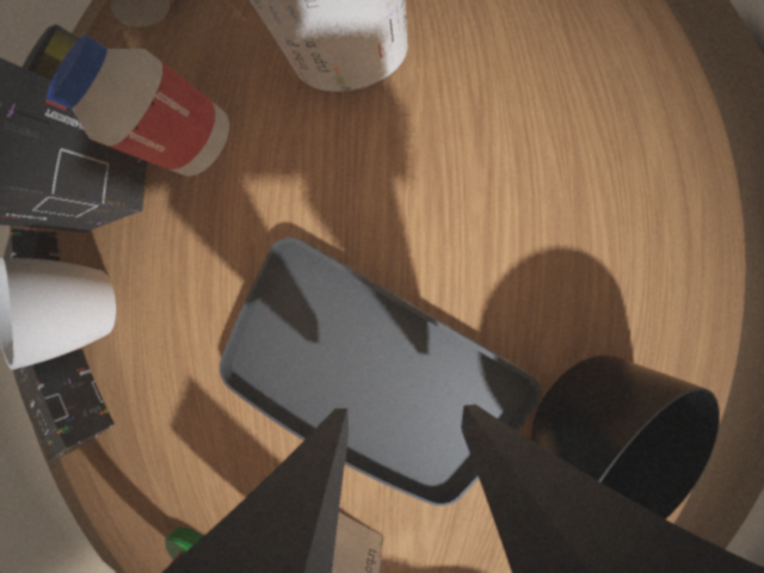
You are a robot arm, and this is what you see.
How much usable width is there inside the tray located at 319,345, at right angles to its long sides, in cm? 8.3
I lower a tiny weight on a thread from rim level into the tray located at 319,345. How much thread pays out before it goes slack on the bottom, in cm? 1.0
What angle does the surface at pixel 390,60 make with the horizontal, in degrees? 90
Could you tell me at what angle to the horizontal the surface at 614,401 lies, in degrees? 88
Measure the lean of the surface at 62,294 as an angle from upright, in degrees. 5
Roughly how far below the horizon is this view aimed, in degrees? 84
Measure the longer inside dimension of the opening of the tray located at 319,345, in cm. 14.3
